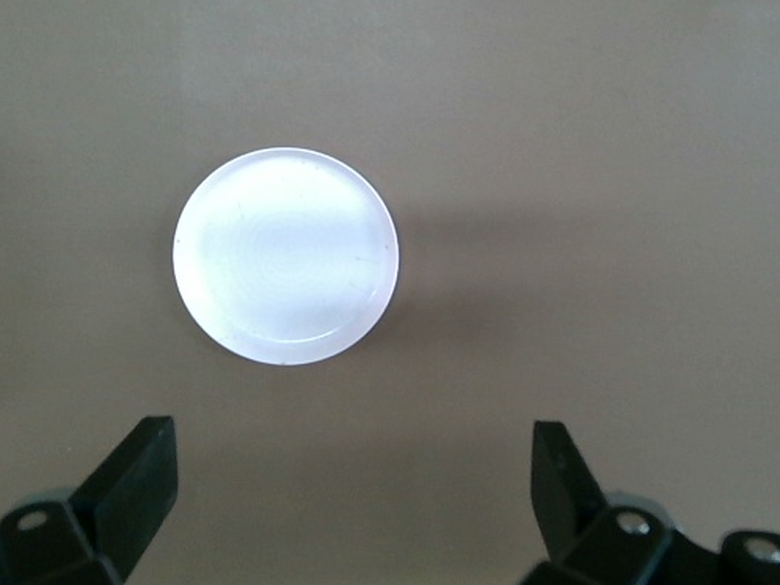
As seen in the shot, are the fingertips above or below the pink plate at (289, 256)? Below.
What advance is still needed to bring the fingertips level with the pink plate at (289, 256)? Approx. 357 mm.
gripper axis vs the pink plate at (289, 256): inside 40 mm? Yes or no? No.
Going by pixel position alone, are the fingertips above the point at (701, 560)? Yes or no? Yes.
